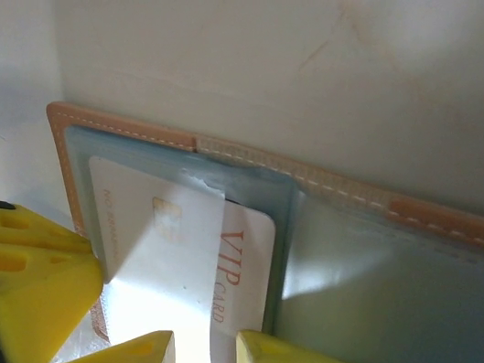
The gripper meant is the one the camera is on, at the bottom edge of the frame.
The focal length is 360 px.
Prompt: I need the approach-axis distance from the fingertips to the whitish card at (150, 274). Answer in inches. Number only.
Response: 0.7

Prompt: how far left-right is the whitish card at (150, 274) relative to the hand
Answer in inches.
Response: left: 0.7

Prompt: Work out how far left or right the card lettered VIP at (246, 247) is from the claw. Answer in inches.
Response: right: 0.3

